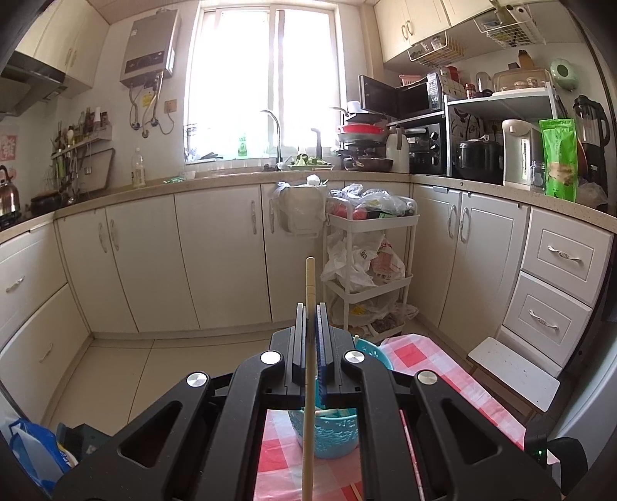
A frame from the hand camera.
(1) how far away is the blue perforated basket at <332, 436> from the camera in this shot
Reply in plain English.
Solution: I'd say 0.197 m.
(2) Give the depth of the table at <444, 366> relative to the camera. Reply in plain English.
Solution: Approximately 0.385 m.
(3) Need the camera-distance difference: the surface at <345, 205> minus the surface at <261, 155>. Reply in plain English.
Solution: I'd say -0.608 m.
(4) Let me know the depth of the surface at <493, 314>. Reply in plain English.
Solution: The surface at <493, 314> sits about 0.675 m away.
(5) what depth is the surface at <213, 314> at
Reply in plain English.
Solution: It's 1.055 m away.
